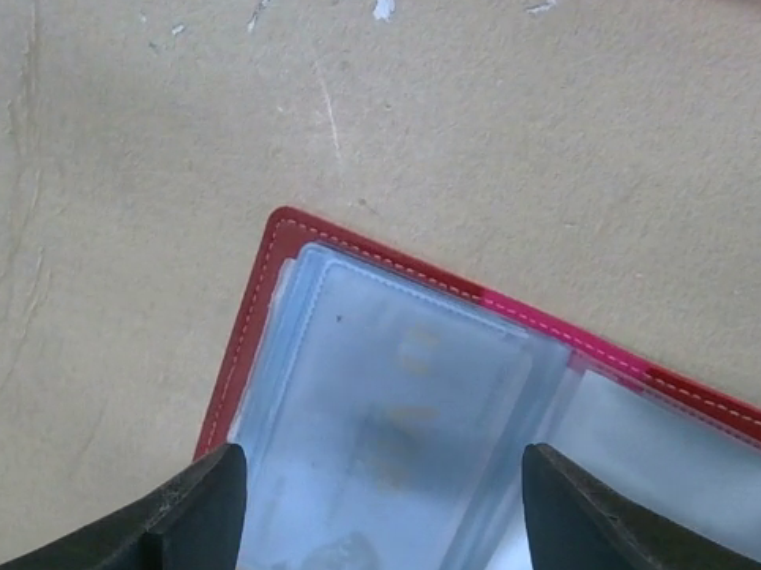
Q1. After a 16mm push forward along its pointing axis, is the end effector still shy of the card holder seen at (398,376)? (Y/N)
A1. Y

